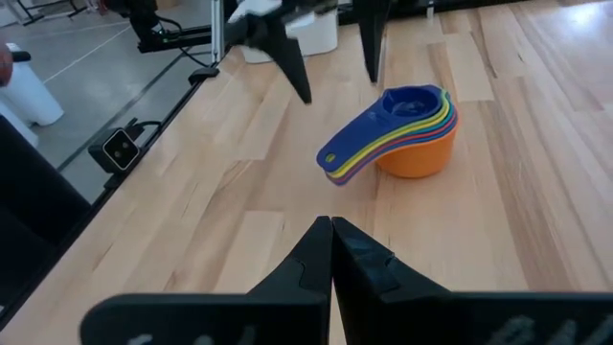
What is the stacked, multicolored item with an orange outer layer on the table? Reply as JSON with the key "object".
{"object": "nested measuring cups"}

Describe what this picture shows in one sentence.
A nested stack of colorful measuring cups sits on a light wooden table, with a dark gripper's fingers in the foreground and another black gripper reaching in from above.

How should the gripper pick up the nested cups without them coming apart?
Grip the stacked handles together and lift slowly, keeping the cups level.

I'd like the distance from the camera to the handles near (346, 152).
Seen from the camera, the handles near (346, 152) lies at a depth of 270 millimeters.

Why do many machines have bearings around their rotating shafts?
Bearings support the shaft and cut friction so it can turn smoothly.

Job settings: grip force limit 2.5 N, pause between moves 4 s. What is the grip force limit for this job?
2.5 N

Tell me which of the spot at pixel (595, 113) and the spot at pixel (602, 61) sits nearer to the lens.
Of the spot at pixel (595, 113) and the spot at pixel (602, 61), the shallower in depth is the spot at pixel (595, 113).

